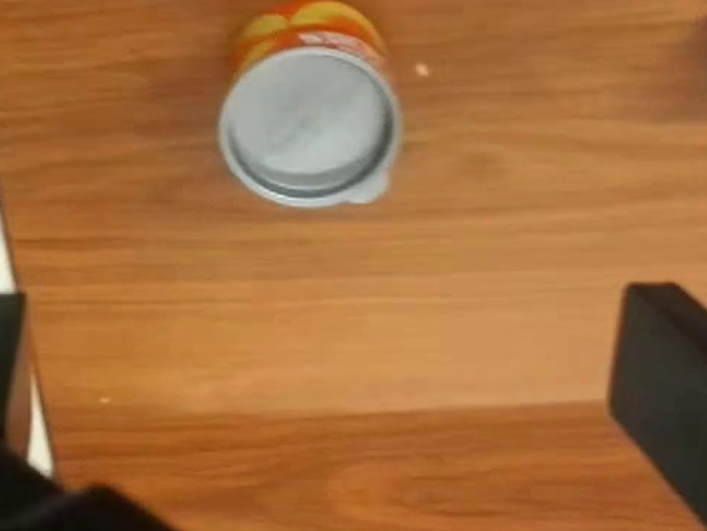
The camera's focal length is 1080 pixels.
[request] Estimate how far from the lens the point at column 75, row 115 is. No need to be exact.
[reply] Approximately 18 inches.
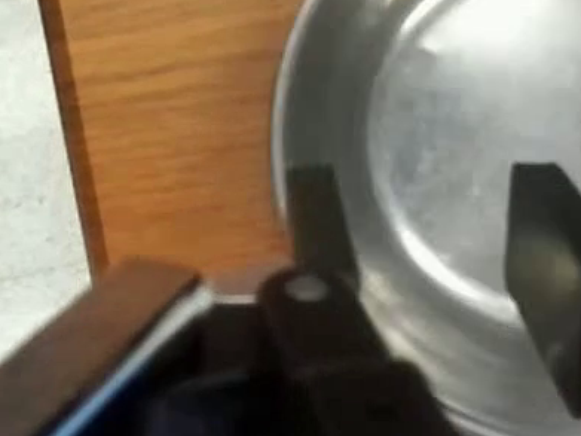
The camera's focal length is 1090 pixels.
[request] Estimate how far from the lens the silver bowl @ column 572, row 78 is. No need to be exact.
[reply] Approximately 9 inches.
